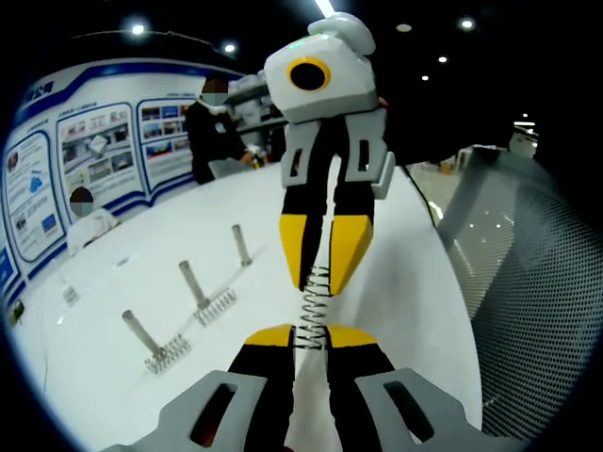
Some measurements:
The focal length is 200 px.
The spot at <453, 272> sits 19 centimeters from the camera.
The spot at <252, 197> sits 63 centimeters from the camera.
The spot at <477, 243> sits 21 centimeters from the camera.
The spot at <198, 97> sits 198 centimeters from the camera.
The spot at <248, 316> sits 18 centimeters from the camera.
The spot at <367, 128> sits 12 centimeters from the camera.
